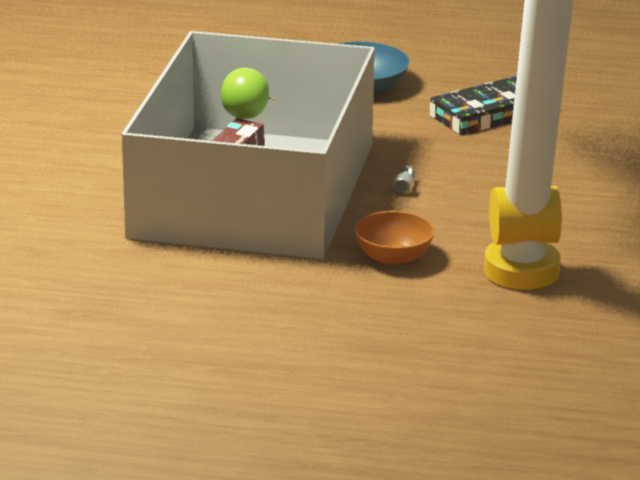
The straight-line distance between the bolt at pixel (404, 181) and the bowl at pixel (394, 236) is 0.5 feet.
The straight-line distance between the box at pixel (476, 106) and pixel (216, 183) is 2.0 feet.
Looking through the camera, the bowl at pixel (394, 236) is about 10.7 feet away.
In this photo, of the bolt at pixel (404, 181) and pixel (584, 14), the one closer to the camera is the bolt at pixel (404, 181).
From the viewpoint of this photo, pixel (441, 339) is 9.9 feet away.
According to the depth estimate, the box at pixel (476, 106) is 11.9 feet from the camera.
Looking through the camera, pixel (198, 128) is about 11.9 feet away.
